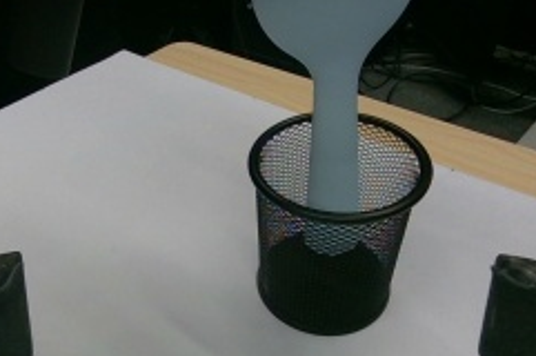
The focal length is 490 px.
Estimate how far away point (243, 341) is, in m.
0.285
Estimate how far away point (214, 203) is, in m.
0.376
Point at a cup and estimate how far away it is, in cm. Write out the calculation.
Pixel: (341, 250)
Edges: (259, 224), (405, 224)
Size in pixels = 405 - 259 = 146 px
True size ~ 7.2 cm
Depth = focal length * true size / size in pixels = 490 * 7.2 / 146 = 24.2 cm
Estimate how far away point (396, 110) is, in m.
0.491
